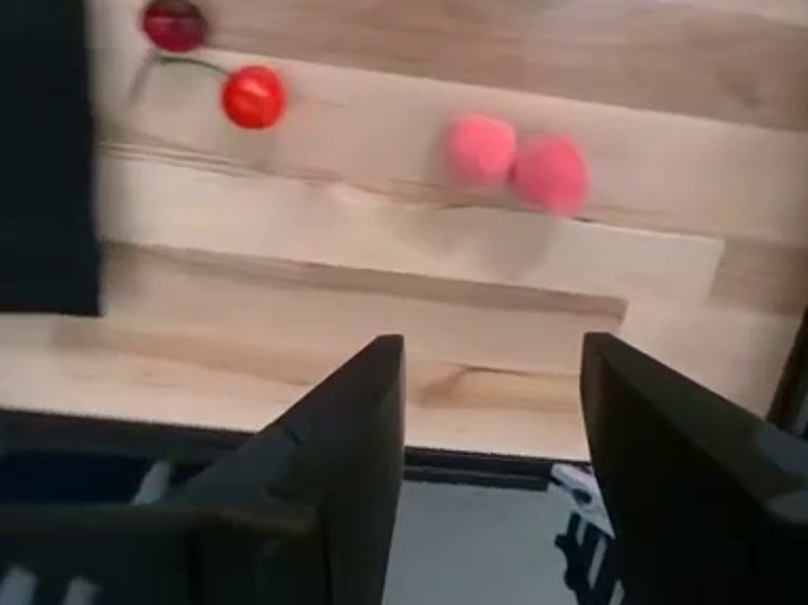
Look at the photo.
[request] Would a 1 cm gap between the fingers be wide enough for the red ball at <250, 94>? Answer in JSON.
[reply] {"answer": false}
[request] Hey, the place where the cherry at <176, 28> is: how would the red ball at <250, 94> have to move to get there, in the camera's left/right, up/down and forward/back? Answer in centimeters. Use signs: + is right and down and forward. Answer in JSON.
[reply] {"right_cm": -2.5, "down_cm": -2.2, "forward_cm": -1.1}
